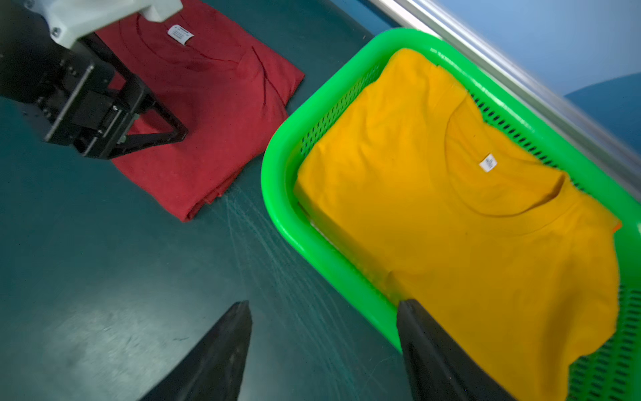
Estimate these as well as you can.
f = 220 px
With the basket located at (274, 181) as zero, what's the depth of the mustard yellow t-shirt located at (451, 249), in centimeters? -> 5 centimeters
camera distance: the point at (285, 216) less than the point at (393, 165)? -> yes
What depth would a depth sensor at the camera report for the table located at (104, 278), in centimeters? -> 23 centimeters
At what distance from the camera does the point at (584, 322) appear, in centimeters? -> 21 centimeters
In this photo, does the point at (343, 147) lie less than 40 centimeters from the point the shot was taken from? -> yes
The basket located at (274, 181) from the mustard yellow t-shirt located at (451, 249), distance, in centimeters? -> 20 centimeters
